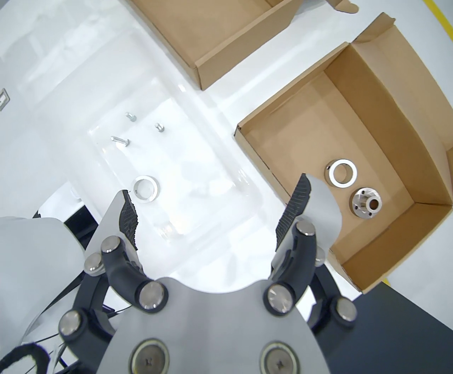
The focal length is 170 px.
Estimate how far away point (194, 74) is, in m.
0.253
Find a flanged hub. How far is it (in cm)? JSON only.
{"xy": [366, 203], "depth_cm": 27.7}
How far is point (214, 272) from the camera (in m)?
0.318
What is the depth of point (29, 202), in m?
0.835
